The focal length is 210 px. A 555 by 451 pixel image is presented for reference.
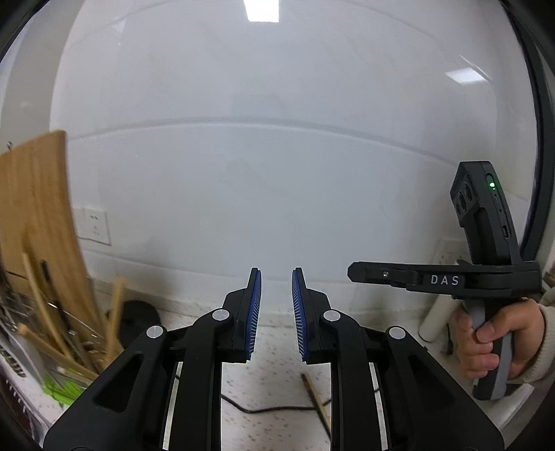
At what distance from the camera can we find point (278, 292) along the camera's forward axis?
457 mm

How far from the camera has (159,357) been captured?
5.5 cm

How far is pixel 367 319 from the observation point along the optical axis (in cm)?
47.2

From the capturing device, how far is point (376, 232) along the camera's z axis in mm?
405

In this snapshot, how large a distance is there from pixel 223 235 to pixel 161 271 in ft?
0.621

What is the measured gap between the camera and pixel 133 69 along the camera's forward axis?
282 millimetres

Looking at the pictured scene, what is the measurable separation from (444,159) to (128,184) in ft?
2.250

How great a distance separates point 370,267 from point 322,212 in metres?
0.235

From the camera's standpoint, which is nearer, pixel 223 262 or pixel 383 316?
pixel 223 262

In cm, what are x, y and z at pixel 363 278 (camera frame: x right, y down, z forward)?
(7.7, 4.6, 17.2)

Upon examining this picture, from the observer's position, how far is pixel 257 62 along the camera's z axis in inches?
11.57

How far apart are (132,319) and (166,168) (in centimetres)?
35.5

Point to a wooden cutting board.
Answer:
(33, 215)

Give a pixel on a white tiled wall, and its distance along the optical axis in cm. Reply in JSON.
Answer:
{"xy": [278, 156], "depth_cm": 35.7}

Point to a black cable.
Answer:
(264, 410)

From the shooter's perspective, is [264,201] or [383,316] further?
[383,316]

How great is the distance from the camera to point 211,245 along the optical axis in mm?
418

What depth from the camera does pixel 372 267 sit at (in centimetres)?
16.2

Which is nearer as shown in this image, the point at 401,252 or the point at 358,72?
the point at 358,72

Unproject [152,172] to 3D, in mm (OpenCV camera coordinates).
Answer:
(-241, -105, 365)
